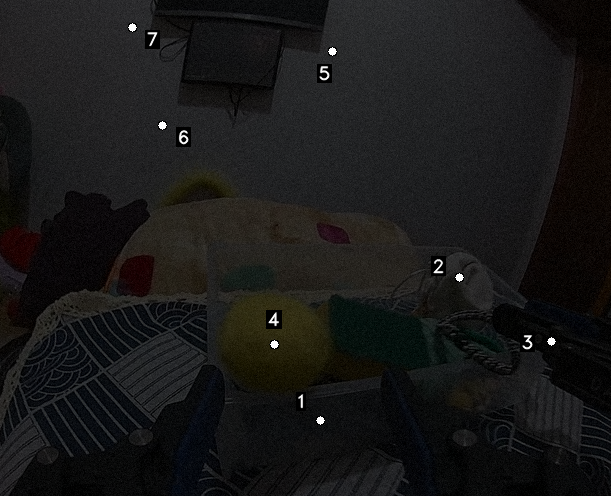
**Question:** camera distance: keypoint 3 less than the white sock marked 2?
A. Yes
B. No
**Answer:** A

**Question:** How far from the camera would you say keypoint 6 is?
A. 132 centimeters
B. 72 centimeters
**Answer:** A

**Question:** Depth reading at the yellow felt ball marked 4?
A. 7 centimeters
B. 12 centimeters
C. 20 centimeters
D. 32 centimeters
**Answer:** B

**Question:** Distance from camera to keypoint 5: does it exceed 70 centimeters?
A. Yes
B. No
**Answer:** A

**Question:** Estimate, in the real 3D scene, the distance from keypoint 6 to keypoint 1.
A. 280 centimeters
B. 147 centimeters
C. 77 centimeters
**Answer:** B

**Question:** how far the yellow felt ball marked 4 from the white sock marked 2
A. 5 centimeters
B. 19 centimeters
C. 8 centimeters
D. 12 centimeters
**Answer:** B

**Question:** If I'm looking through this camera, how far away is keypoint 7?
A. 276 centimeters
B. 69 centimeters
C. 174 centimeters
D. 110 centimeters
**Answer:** D

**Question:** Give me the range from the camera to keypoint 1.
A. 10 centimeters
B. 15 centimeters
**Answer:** B

